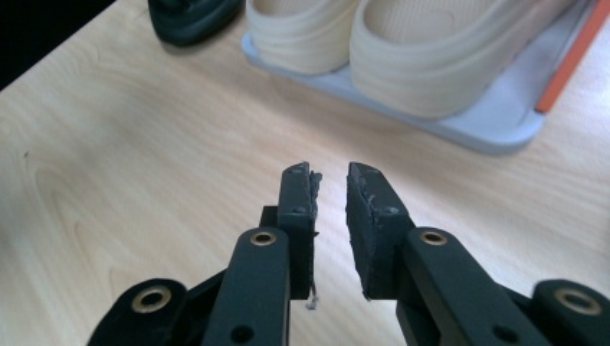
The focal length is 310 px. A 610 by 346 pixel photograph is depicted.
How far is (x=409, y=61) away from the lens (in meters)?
0.164

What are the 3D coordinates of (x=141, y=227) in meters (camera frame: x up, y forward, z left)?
(-0.039, 0.224, 0.117)

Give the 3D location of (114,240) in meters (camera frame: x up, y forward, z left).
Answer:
(-0.049, 0.225, 0.137)

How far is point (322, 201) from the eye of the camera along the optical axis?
20.0 centimetres

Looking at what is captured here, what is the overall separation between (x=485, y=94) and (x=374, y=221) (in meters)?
0.165

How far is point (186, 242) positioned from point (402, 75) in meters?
0.170

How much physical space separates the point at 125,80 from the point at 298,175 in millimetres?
302

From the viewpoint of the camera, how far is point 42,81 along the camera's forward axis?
357 mm

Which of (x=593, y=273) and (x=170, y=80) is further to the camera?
(x=170, y=80)

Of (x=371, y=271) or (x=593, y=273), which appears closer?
(x=371, y=271)

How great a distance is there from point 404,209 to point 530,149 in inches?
6.04

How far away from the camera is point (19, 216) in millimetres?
260

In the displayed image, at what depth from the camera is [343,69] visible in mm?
237

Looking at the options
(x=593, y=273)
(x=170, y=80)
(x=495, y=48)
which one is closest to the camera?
(x=593, y=273)

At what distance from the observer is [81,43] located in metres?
0.379

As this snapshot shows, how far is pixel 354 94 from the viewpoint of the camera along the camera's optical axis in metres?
0.225

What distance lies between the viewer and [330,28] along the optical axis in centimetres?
20.7
